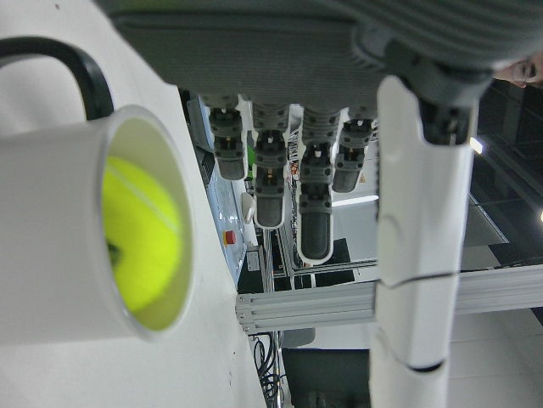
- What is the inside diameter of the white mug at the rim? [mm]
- approximately 86 mm
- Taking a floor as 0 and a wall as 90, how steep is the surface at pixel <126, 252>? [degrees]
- approximately 70 deg
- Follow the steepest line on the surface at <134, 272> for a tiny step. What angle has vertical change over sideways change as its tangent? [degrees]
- approximately 71 deg
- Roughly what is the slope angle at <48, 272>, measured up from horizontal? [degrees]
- approximately 86 deg
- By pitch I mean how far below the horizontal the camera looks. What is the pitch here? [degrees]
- approximately 7 deg
